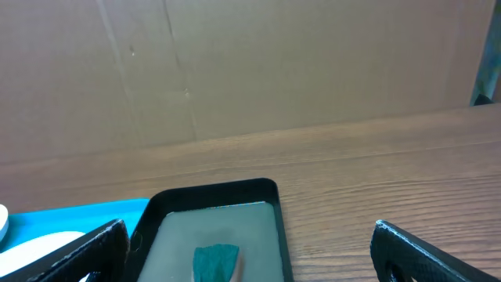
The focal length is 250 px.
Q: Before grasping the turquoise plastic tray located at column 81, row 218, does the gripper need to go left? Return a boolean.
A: True
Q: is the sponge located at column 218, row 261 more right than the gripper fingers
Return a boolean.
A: False
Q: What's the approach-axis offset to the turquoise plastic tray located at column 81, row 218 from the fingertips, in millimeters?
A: 250mm
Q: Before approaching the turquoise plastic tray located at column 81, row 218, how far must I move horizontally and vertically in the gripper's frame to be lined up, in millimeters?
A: Left: 278mm and down: 220mm
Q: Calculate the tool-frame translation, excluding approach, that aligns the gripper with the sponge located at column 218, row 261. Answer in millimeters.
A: Left: 33mm and down: 156mm
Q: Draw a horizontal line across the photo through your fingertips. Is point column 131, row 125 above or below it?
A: Above
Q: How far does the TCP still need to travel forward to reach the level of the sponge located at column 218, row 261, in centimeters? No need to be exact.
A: 12cm
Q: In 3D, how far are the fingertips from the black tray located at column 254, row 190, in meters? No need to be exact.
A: 0.29m
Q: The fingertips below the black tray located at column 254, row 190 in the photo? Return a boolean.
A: True
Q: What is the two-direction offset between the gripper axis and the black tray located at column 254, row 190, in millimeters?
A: Right: 8mm and down: 155mm
